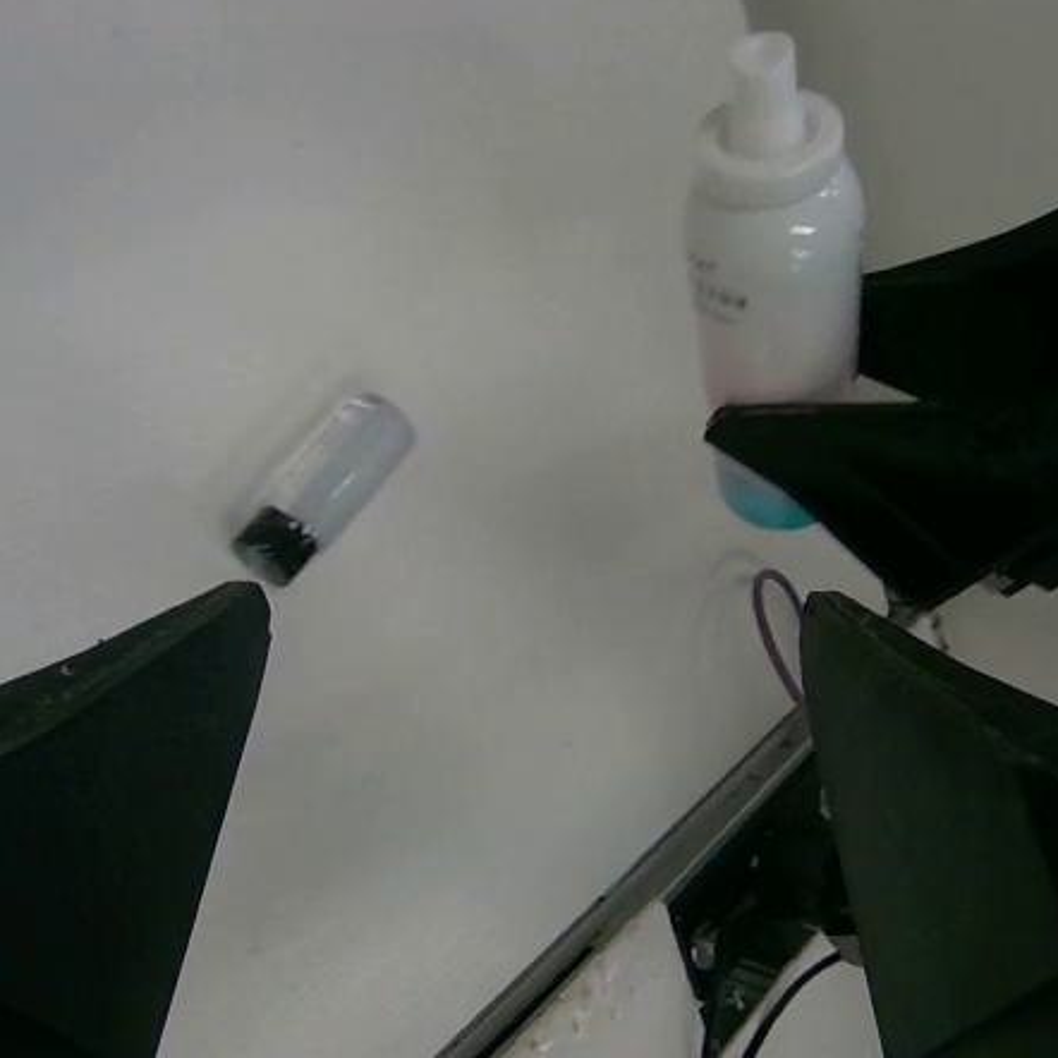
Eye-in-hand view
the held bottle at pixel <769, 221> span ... 9.1 cm
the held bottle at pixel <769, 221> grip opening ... 4.1 cm
